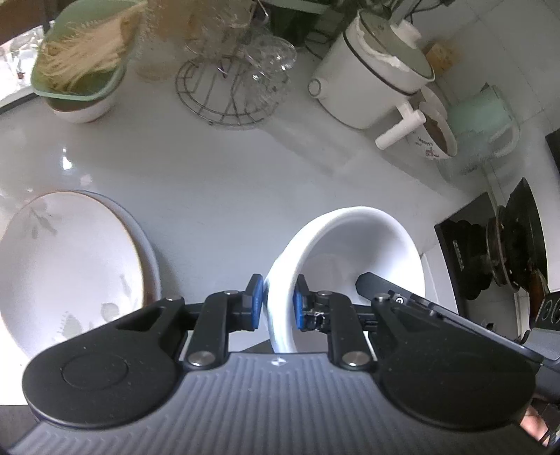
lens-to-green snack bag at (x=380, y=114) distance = can't see any green snack bag
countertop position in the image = (x=227, y=174)
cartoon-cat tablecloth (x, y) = cartoon-cat tablecloth not found
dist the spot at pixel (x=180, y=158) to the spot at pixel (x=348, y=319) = 304 mm
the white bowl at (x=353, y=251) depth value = 190 mm
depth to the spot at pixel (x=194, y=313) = 92 mm
